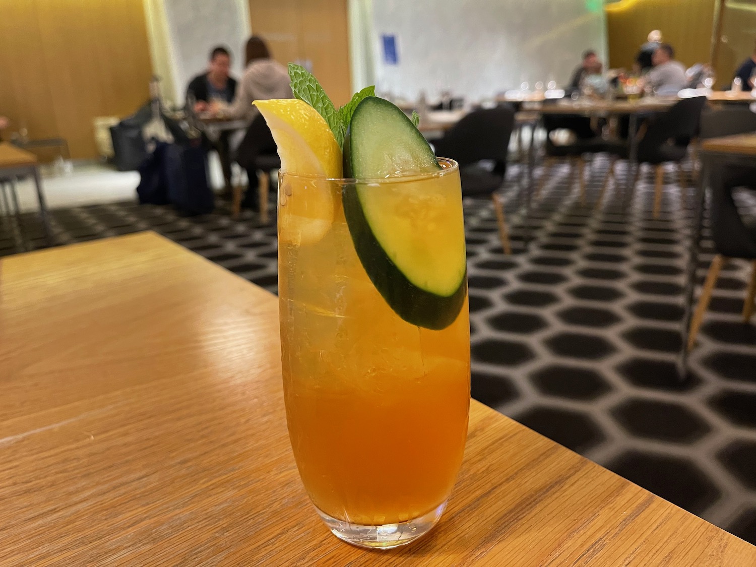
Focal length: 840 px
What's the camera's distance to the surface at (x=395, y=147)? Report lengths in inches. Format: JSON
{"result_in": 13.1}
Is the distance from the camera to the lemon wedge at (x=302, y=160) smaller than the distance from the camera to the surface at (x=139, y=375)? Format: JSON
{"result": true}
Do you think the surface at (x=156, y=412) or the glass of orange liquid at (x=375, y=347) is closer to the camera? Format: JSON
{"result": "glass of orange liquid at (x=375, y=347)"}
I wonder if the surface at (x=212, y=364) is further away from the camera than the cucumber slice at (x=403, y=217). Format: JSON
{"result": true}
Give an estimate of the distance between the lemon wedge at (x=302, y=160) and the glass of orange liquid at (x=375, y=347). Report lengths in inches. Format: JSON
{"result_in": 3.2}
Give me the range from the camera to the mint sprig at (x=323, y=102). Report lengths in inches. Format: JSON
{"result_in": 14.0}
